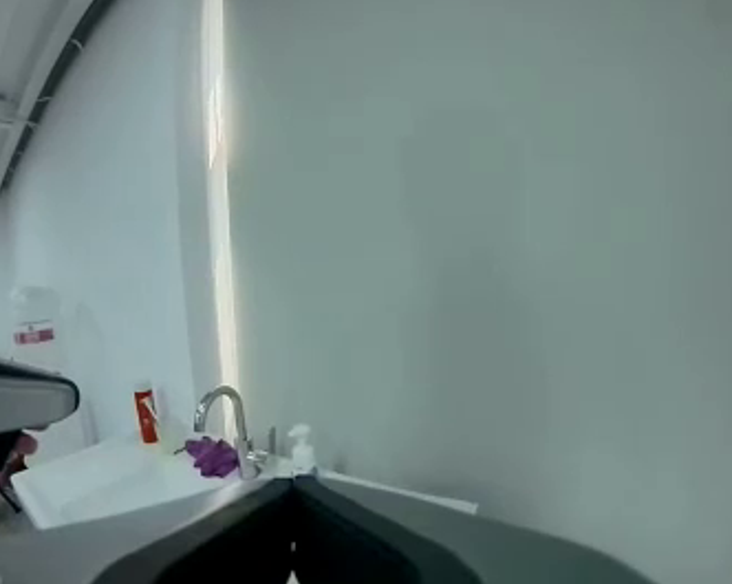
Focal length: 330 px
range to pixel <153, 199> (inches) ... 35.8
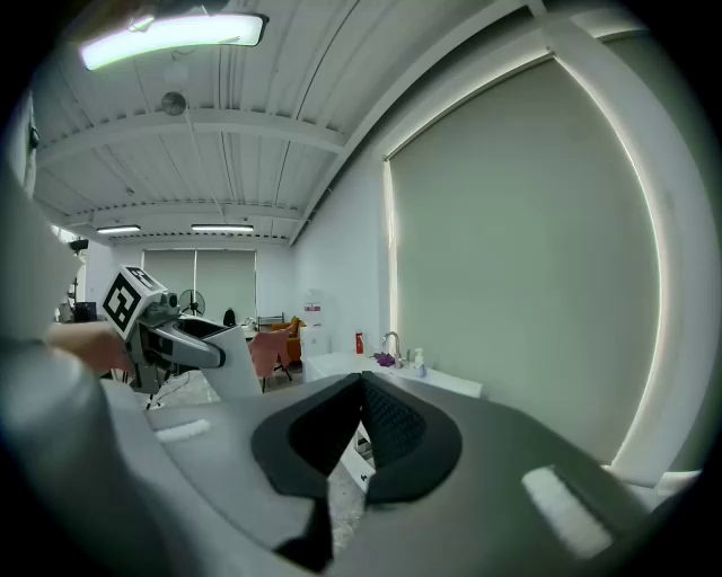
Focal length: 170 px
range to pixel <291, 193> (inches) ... 100.3
